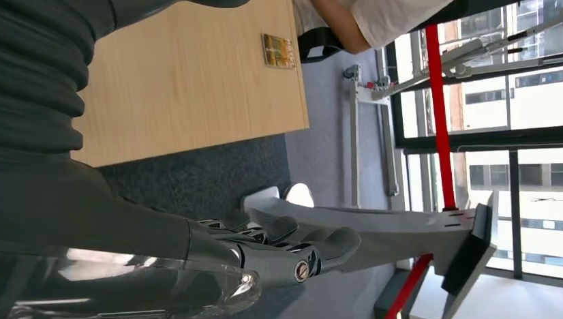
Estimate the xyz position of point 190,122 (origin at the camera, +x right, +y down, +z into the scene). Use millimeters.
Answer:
(-119, -49, 385)

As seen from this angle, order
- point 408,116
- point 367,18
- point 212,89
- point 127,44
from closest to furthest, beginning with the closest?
point 127,44 < point 212,89 < point 367,18 < point 408,116

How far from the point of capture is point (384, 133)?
3017mm

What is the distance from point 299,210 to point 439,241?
24.87 inches

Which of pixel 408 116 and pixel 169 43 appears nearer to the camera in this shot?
pixel 169 43

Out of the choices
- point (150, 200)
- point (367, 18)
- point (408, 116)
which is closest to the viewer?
point (367, 18)

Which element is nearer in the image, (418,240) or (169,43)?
(169,43)

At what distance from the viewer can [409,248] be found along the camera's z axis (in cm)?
100.2

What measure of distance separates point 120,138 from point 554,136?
128.10 inches

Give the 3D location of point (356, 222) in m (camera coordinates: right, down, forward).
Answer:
(0.307, 0.257, 1.195)

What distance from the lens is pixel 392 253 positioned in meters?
1.041

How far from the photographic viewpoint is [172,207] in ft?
3.638

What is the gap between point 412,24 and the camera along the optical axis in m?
0.804

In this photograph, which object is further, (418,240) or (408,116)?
(408,116)

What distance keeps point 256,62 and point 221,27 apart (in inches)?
3.21

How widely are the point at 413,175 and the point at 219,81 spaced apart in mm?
3323

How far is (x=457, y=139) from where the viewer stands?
2806mm

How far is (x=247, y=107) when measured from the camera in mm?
468

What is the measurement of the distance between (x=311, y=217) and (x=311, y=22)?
0.804m

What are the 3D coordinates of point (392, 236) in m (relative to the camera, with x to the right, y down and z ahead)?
(0.391, 0.273, 1.031)

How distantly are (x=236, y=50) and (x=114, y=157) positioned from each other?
0.806ft

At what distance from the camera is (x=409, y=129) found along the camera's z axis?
3.192 metres

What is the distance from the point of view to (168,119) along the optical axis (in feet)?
1.182
